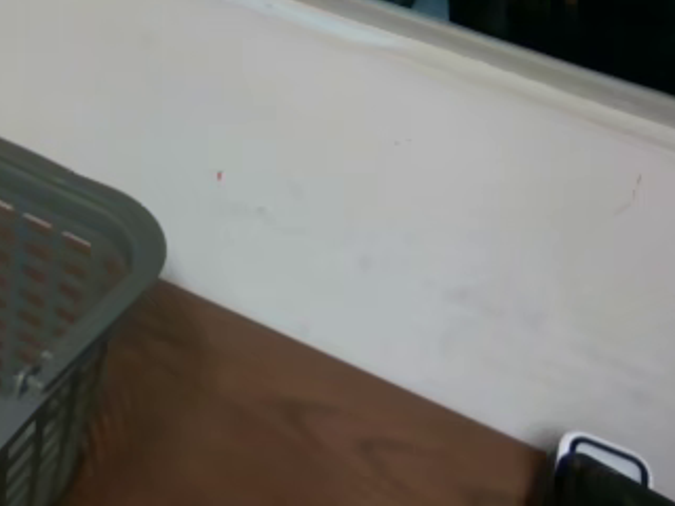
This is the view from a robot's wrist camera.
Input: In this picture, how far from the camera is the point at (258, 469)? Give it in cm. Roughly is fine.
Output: 65 cm or so.
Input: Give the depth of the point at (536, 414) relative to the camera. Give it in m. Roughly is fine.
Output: The camera is 0.76 m from the point at (536, 414).
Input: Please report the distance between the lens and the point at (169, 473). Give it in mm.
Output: It's roughly 614 mm from the lens.
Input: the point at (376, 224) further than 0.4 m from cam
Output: yes
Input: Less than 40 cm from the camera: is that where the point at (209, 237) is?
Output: no
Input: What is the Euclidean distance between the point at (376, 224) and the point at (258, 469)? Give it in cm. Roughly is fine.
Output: About 26 cm.
